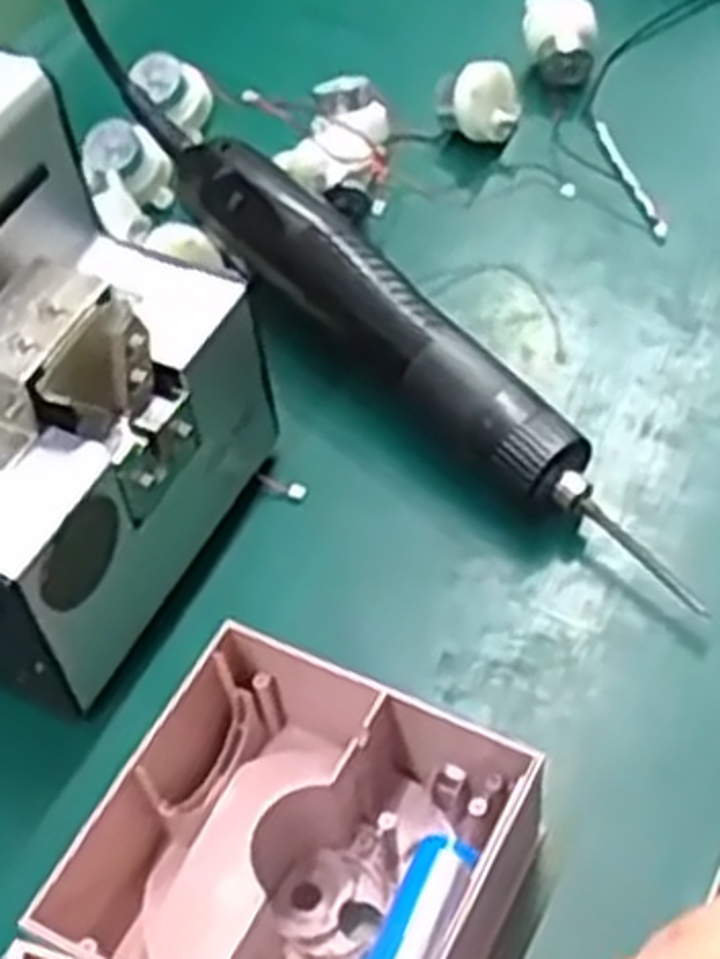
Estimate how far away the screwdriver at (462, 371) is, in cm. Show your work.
Edges: (184, 146), (701, 617)
Actual size across the line of sight ≈ 24.7 cm
Apparent size = √((701 - 184)² + (617 - 146)²) = 699 px
Focal length ≈ 1360 px
Distance = focal length · actual size / apparent size = 1360 · 24.7 / 699 = 48.1 cm
